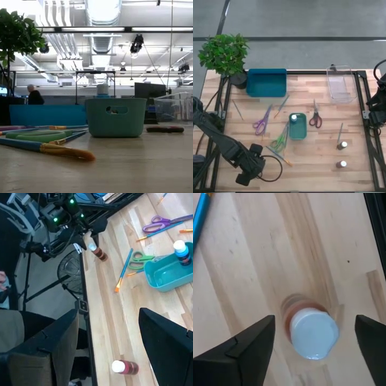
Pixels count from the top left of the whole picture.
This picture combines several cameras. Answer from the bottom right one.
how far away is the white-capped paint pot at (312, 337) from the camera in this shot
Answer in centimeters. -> 9.4 centimeters
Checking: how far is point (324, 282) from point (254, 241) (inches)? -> 3.4 inches
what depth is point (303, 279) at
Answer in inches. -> 7.6 inches
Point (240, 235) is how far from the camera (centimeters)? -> 18.4 centimeters
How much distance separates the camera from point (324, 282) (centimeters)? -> 19.5 centimeters
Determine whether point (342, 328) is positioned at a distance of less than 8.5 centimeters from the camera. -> no
